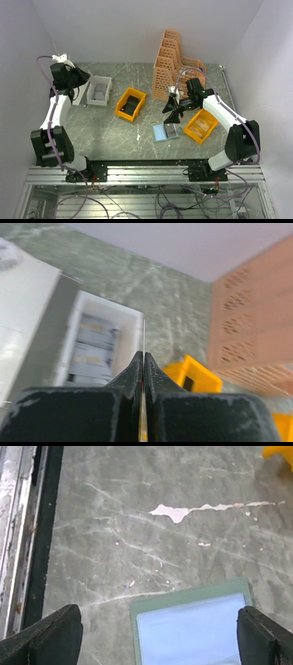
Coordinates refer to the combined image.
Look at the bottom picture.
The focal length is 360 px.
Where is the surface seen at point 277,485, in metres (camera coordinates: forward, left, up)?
(0.322, -0.118, 0.064)

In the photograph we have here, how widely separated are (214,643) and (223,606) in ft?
0.101

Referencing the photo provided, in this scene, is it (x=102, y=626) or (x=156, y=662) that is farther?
(x=102, y=626)

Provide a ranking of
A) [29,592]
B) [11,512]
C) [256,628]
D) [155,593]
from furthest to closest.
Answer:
[11,512]
[29,592]
[155,593]
[256,628]

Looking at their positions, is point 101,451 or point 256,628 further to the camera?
point 101,451

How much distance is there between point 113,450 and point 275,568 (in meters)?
0.208

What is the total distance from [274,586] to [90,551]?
0.174m

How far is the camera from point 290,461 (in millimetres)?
300

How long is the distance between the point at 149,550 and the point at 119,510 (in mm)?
54

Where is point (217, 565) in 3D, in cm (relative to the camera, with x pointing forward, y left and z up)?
(31.4, -6.2, -0.9)

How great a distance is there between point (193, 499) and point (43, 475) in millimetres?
174

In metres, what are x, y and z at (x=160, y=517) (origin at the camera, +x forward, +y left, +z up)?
(0.346, -0.014, 0.036)

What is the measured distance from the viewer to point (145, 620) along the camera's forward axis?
1.019 feet

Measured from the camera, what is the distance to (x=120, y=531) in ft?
1.161

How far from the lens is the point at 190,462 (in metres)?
0.355

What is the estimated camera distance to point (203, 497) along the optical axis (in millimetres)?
339

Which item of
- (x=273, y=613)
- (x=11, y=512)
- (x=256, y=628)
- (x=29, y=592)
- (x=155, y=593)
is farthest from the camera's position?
(x=11, y=512)

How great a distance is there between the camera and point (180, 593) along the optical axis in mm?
310

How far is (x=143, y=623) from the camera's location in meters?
0.310

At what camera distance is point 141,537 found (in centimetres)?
34.5

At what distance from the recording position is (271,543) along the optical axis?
307 millimetres

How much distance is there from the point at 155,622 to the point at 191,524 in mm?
96
